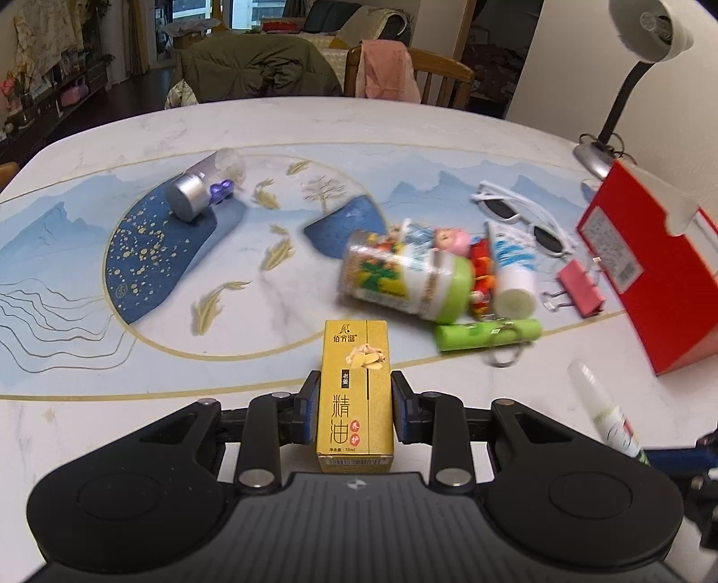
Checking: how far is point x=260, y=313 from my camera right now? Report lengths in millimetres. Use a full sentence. The distance from the camera to point x=260, y=313 is 218 millimetres.
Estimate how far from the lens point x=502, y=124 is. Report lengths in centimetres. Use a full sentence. The estimated depth of point x=502, y=124 from the camera is 56 centimetres.
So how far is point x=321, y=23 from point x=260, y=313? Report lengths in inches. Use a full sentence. The vector from point x=321, y=23 to point x=260, y=313 has a length of 146 inches.
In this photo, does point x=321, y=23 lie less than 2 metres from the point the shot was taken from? No.
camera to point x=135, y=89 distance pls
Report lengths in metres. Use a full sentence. Measured from the camera, point x=135, y=89 is 2.66 metres away.
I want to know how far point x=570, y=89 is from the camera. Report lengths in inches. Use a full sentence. In camera coordinates, point x=570, y=89 has a depth of 29 inches.
